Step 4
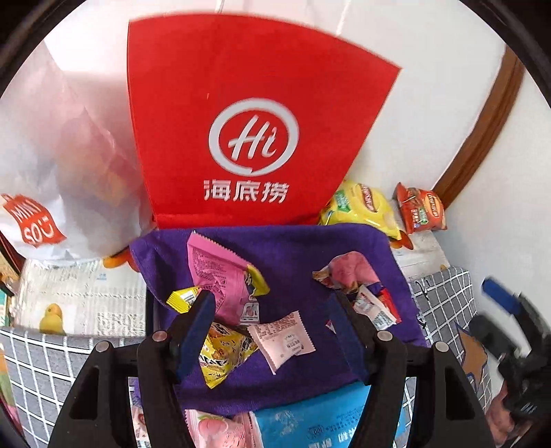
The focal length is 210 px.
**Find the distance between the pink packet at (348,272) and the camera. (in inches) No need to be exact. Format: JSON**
{"result_in": 10}

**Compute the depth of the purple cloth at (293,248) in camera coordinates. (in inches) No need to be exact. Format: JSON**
{"result_in": 12}

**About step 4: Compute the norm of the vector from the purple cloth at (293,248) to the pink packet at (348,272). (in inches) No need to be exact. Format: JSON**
{"result_in": 3}

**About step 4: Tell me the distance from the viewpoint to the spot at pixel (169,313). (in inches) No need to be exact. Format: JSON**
{"result_in": 8}

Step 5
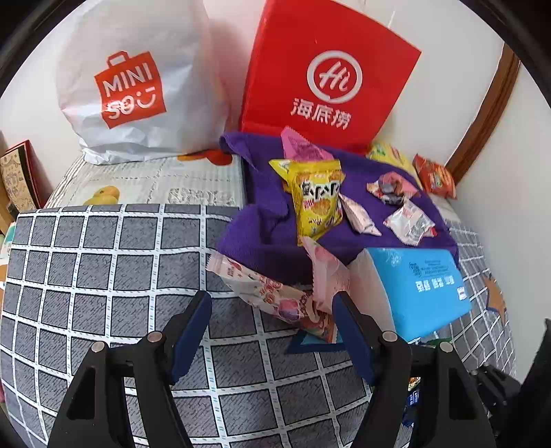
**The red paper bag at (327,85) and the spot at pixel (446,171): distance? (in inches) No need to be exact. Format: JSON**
{"result_in": 21}

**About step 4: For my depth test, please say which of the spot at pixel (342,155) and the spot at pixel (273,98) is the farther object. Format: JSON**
{"result": "spot at pixel (342,155)"}

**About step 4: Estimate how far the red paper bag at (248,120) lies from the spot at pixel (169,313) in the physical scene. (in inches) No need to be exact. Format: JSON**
{"result_in": 8}

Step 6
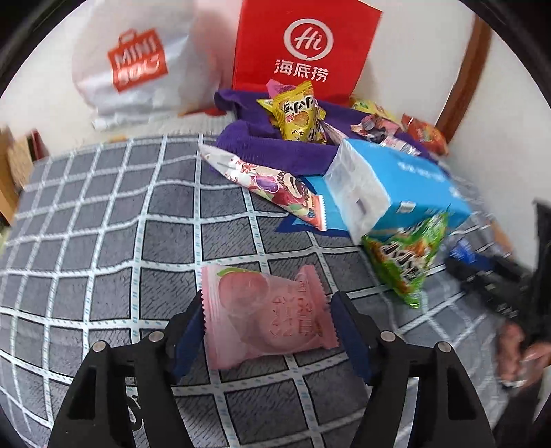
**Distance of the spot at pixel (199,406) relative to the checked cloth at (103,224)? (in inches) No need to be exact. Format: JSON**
{"result_in": 6}

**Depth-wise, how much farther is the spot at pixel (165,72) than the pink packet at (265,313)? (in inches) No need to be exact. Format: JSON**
{"result_in": 4}

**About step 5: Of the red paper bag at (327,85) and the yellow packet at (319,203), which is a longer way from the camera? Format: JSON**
{"result": "red paper bag"}

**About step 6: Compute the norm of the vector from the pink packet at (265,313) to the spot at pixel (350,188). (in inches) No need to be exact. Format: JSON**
{"result_in": 5}

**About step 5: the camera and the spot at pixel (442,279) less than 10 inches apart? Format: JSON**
{"result": true}

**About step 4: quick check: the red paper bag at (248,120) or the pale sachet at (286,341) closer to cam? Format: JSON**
{"result": "red paper bag"}

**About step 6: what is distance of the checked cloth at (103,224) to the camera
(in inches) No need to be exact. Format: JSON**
{"result_in": 5}

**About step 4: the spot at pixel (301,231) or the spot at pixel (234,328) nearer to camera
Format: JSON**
{"result": "spot at pixel (234,328)"}

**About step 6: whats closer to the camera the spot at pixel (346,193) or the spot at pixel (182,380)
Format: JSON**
{"result": "spot at pixel (182,380)"}

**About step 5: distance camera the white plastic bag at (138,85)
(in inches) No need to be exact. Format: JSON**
{"result_in": 6}

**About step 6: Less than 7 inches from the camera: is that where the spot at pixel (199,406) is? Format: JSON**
{"result": true}

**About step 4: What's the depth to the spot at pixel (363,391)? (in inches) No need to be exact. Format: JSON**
{"result_in": 6}

